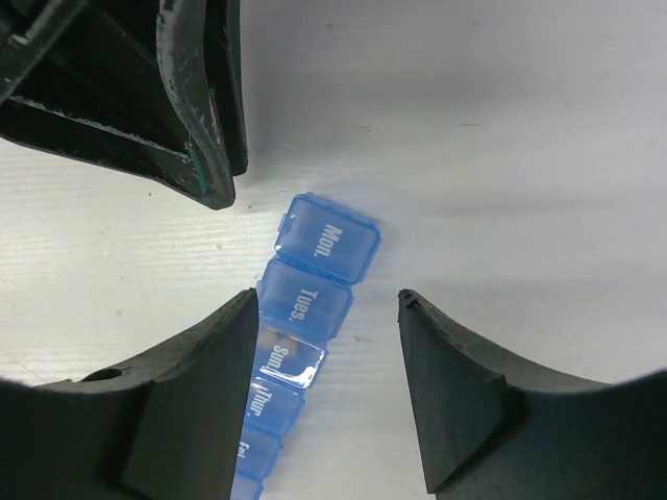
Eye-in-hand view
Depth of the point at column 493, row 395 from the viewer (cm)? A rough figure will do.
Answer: 6
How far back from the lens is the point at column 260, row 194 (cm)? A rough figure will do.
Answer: 19
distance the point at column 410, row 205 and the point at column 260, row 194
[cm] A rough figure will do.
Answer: 7
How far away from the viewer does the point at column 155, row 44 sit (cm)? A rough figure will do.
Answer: 8
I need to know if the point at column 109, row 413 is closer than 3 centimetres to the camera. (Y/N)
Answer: N
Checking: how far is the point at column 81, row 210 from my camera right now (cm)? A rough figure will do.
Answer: 19
